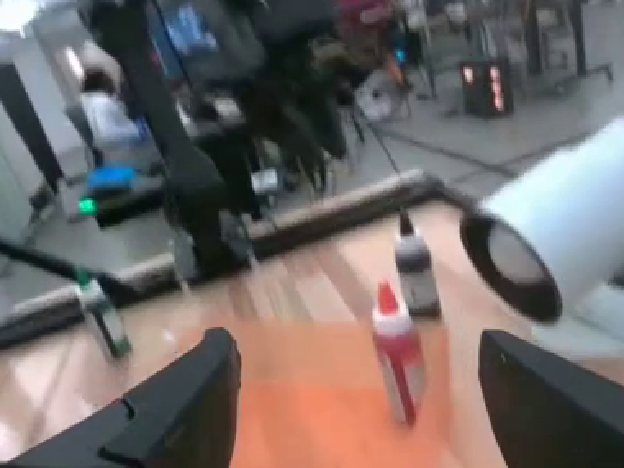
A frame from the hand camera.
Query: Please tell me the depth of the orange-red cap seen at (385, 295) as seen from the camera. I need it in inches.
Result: around 15.2 in
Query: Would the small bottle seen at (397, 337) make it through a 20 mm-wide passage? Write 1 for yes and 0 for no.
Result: 0
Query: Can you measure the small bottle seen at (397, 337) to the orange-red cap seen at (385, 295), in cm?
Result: around 3.2 cm
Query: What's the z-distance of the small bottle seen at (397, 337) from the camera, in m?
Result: around 0.386 m
